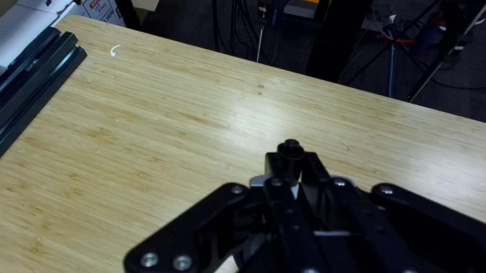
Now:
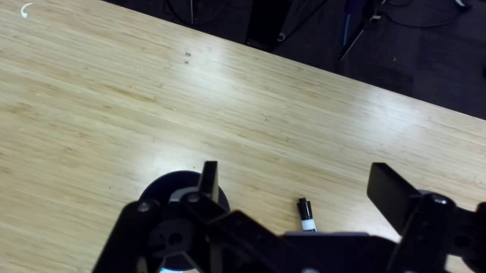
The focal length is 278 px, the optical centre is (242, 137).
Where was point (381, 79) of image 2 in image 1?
hidden
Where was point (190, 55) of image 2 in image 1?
[263, 87]
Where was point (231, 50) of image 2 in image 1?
[304, 83]
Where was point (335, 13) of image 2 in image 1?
[376, 76]
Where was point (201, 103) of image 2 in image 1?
[276, 131]
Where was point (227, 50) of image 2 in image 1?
[300, 82]
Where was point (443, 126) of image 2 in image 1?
out of view
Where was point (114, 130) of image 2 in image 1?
[187, 155]
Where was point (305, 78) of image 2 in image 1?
[385, 108]
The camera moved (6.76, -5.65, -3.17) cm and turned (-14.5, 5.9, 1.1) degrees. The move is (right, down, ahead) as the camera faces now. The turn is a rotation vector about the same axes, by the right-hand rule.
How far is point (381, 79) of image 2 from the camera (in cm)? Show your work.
Match in image 1: hidden, so can't triangulate
Depth by eye ≈ 133.6 cm
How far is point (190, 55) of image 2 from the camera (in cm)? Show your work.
Match in image 1: (263, 87)
Lens distortion: small
With the camera's turn undone = (263, 87) rotated by (14.5, -5.9, -1.1) degrees = (233, 9)
Shift in y = 9 - 55 = -46 px
Pixels from centre = 9 - 137 = -128 px
Depth = (focal length * move down - pixels from centre * move ahead) / shift = (278 * (-5.65) - (-128) * (-3.17)) / (-46) = (-1570.7 - 405.76) / (-46) = -1976.46 / (-46) = 43.0 cm
